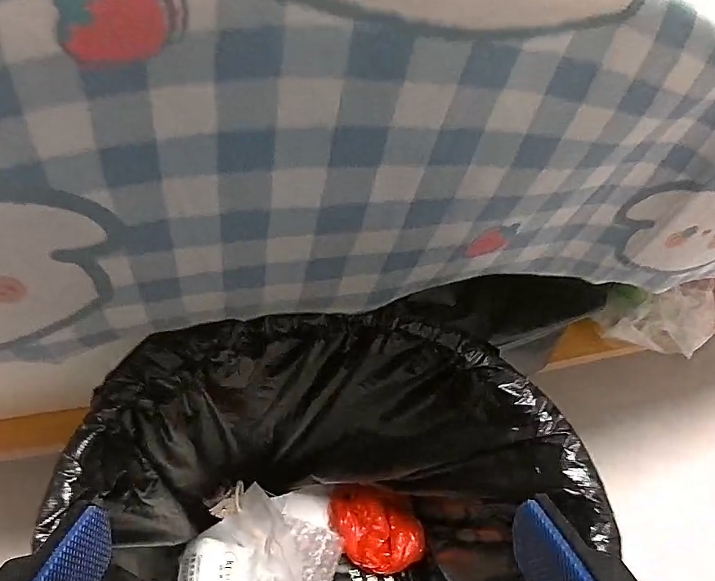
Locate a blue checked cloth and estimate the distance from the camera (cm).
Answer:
[314,144], 12.9 cm

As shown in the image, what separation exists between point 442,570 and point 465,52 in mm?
328

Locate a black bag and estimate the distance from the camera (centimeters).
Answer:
[477, 396], 26.0 centimeters

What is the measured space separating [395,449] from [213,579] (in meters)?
0.160

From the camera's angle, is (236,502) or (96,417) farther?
(236,502)

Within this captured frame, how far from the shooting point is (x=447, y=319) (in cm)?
32.8

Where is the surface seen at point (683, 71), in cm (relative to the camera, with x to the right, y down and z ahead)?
(10.6, -7.5, 12.8)

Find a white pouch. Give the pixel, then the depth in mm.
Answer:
[231,569], 302 mm

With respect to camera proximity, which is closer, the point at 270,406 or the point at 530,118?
the point at 530,118

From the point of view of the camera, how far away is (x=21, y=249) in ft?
0.406

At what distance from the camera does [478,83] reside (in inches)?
4.83

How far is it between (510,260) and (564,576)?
6.52 inches

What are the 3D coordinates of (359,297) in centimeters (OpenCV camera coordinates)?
(0.1, 0.3, 21.1)

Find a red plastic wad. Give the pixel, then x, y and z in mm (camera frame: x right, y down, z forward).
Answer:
[377,529], at (18, 175, 343)

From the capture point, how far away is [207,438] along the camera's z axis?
0.281 meters

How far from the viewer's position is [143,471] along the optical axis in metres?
0.231

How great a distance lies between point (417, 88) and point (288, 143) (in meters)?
0.036

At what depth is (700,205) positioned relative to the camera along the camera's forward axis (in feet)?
0.664

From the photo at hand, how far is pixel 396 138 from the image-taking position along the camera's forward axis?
134 mm

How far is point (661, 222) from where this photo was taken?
215 millimetres

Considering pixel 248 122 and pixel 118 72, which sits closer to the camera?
pixel 118 72
